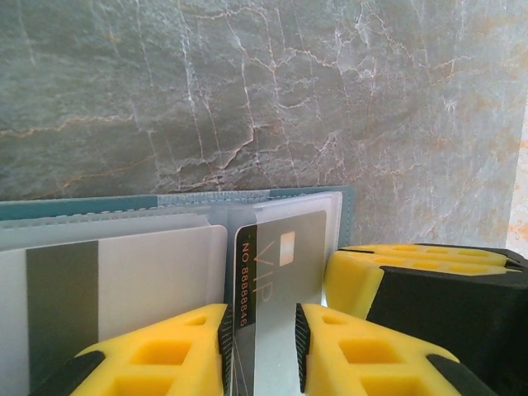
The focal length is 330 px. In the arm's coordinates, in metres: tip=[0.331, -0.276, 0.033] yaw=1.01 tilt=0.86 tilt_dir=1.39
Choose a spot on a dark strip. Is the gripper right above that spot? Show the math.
Dark strip: pixel (63, 325)
Going straight down, the gripper lands at: (250, 312)
Gap right in the image ≈ -0.048 m
Gap up in the image ≈ 0.014 m (measured in the arm's xy plane; from this camera angle, the point appears below the landing spot)
Image right, in the arm's axes = (cos(yaw), sin(yaw)) = (cos(1.01), sin(1.01)) = (0.532, 0.847)
Image up, in the arm's axes = (-sin(yaw), cos(yaw)) = (-0.847, 0.532)
Move = gap right × image right + gap up × image up = -0.048 × (0.532, 0.847) + 0.014 × (-0.847, 0.532) = (-0.037, -0.033) m
New position = tip + move = (0.331, -0.276) + (-0.037, -0.033) = (0.294, -0.309) m
Distance to move = √((-0.037)² + (-0.033)²) = 0.050 m
Lined up (within 0.02 m)? 0.050 ≥ 0.02, so no
